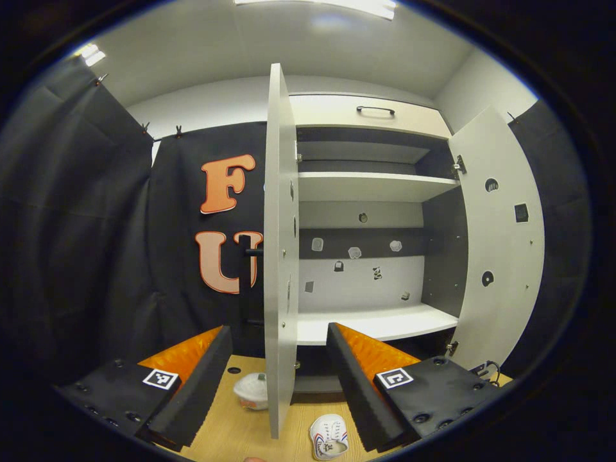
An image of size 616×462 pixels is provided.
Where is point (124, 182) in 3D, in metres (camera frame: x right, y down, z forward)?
(-0.773, -0.245, 0.590)

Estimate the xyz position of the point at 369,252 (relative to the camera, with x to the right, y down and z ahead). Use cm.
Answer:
(21.6, 8.4, 69.1)

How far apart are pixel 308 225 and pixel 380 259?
290 mm

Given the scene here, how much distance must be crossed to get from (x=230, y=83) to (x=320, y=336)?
1531mm

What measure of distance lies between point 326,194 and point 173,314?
89.6cm

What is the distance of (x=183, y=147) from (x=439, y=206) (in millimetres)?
1177

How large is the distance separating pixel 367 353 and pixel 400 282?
0.676 m

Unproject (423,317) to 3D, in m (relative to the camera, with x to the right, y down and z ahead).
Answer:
(0.378, 0.302, 0.522)

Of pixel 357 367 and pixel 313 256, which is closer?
pixel 357 367

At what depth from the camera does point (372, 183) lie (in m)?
0.522

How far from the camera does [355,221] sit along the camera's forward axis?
2.282 ft

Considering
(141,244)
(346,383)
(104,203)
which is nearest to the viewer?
(346,383)

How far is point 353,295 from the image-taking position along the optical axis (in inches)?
26.95

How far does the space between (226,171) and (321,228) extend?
52.2 cm

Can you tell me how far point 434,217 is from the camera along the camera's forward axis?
640mm

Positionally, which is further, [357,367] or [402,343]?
[402,343]

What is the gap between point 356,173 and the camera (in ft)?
1.569

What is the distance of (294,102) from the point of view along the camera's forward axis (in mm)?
506

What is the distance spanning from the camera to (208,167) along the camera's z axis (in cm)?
83.3

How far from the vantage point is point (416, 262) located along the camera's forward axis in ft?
2.272

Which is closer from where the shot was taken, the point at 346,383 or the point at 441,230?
the point at 346,383

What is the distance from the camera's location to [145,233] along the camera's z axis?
73.6 centimetres

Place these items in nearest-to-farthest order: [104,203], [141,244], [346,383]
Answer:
[346,383] → [104,203] → [141,244]
